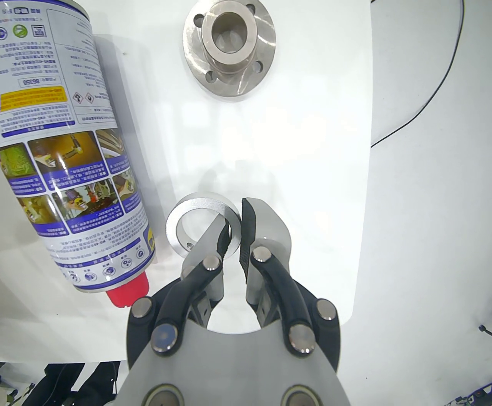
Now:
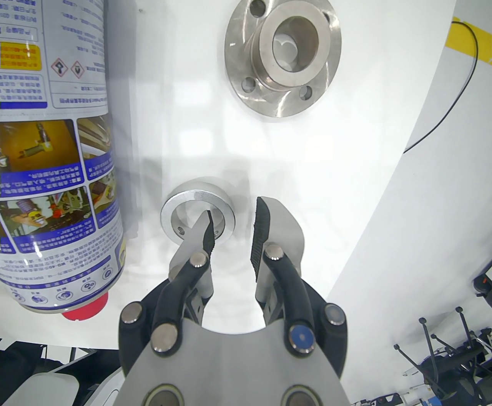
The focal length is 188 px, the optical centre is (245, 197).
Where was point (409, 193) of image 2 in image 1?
[444, 153]
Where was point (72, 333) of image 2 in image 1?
hidden
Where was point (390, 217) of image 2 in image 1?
[432, 184]
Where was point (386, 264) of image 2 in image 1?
[445, 238]
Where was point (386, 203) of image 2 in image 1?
[422, 171]
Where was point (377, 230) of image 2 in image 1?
[422, 202]
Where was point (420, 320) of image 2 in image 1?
out of view
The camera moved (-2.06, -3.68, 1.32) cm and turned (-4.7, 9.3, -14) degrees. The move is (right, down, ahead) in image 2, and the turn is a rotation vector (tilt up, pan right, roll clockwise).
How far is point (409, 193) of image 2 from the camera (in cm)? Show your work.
Match in image 1: (444, 153)
Lens distortion: too large to triangulate
Depth ≈ 80.4 cm
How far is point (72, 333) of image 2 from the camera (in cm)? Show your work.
Match in image 1: hidden, so can't triangulate
Depth ≈ 21.6 cm
